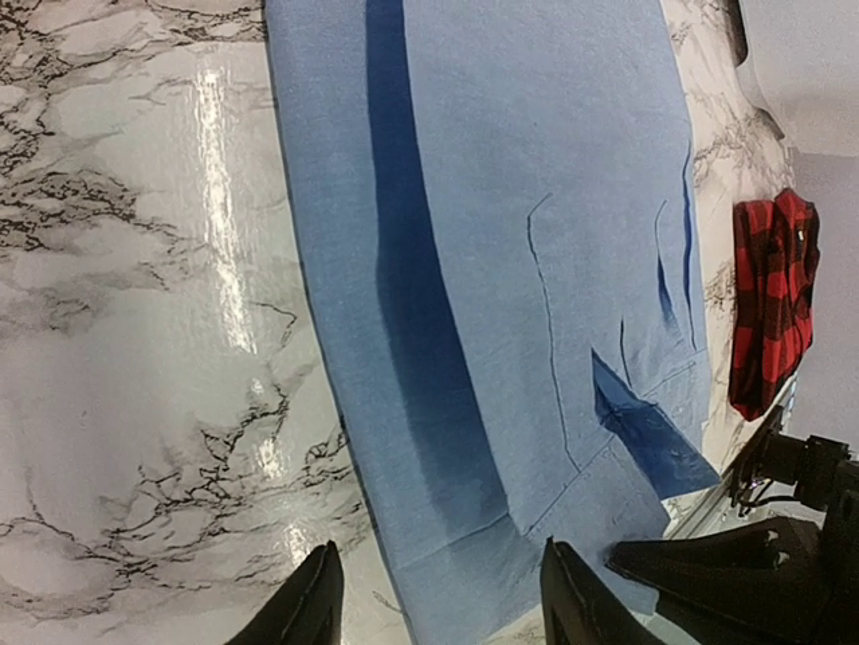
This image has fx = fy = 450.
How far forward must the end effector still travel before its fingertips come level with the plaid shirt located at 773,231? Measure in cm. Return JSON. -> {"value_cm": 29.3}
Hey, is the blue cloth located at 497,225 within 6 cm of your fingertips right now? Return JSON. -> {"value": false}
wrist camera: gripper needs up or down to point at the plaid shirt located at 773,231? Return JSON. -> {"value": "up"}
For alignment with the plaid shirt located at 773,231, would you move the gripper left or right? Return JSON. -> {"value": "right"}
